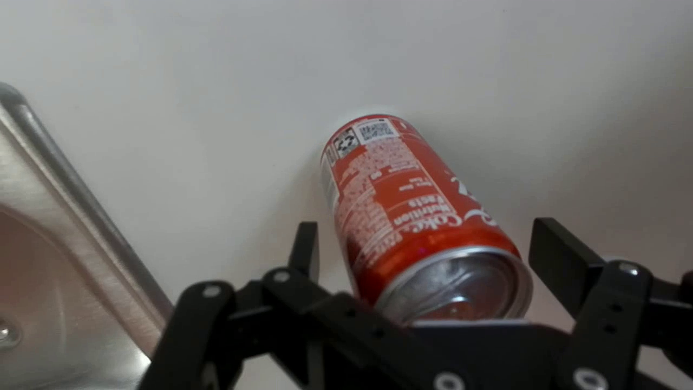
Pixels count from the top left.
Prompt: If I'm looking through this camera, how far away is the red Cola can at (411, 201), in meters?
Response: 0.132

Prompt: farther from camera: point (618, 343) or point (5, 249)?
Response: point (5, 249)

Prompt: Does point (141, 310) or point (108, 80) sit farther from the camera?
Response: point (141, 310)

